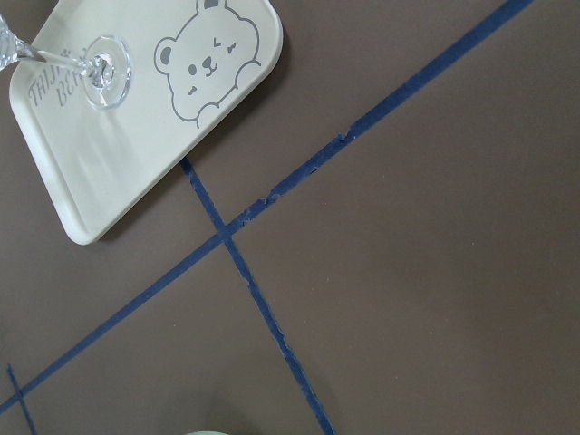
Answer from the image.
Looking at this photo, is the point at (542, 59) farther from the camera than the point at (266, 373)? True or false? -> false
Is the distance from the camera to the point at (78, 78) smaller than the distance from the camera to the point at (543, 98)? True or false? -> false
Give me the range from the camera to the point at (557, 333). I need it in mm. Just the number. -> 242
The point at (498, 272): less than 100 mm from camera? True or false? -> false
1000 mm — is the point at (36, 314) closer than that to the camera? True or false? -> true
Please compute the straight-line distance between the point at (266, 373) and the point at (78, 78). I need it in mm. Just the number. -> 347
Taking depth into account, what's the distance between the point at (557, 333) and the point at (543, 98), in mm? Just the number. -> 136
